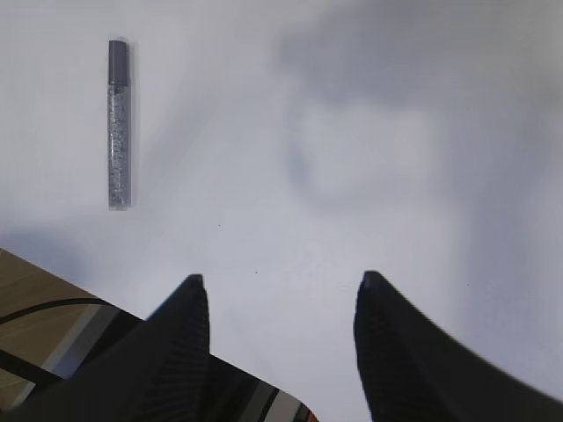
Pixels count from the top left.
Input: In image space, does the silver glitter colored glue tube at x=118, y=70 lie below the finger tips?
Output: no
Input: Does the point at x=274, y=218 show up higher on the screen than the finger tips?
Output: yes
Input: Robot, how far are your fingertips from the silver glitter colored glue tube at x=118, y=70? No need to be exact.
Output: 28 cm
